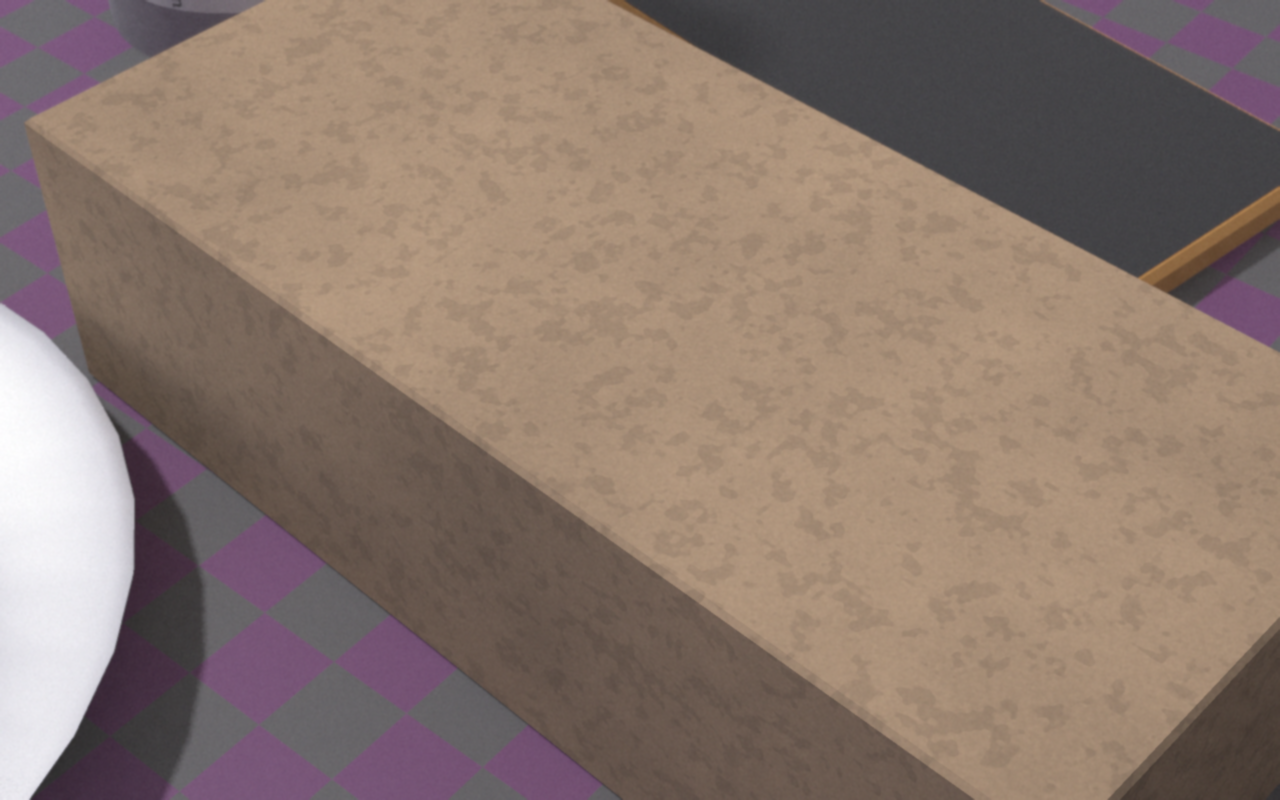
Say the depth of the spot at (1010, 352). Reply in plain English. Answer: The spot at (1010, 352) sits 28.0 cm from the camera.
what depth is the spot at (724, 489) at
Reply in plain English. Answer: The depth of the spot at (724, 489) is 26.1 cm.
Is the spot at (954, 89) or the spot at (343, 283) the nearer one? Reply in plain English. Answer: Depth-wise, of the spot at (954, 89) and the spot at (343, 283), the nearer is the spot at (343, 283).
